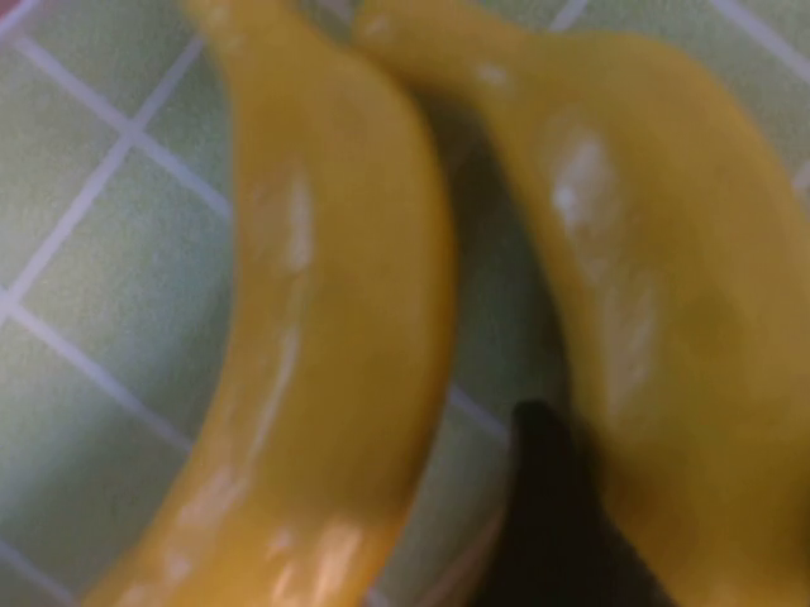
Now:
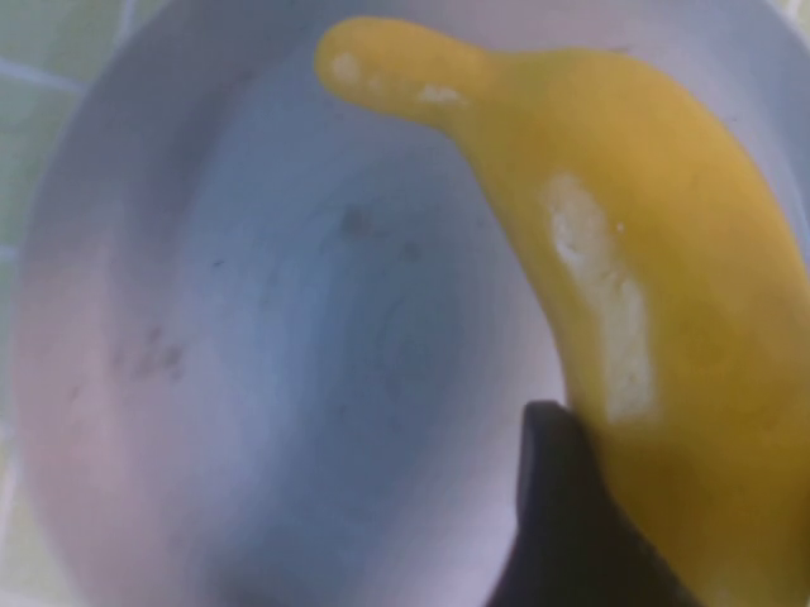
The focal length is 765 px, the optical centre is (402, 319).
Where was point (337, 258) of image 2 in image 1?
out of view
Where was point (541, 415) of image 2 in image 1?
on the gripper
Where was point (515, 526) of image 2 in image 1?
on the gripper
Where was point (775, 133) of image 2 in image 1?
out of view
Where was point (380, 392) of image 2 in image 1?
out of view
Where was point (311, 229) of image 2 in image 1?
out of view
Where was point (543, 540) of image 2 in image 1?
on the gripper
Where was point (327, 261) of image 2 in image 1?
out of view
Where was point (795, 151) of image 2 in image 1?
out of view
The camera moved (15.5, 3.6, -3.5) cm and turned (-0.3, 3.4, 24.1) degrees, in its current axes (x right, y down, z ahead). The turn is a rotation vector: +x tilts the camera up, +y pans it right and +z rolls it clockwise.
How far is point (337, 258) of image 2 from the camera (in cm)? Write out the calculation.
In image 1: out of view, so can't triangulate
Estimated depth ≈ 17.9 cm
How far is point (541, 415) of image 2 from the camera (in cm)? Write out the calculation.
In image 1: it moves with the camera, so can't triangulate
Estimated depth ≈ 11.3 cm
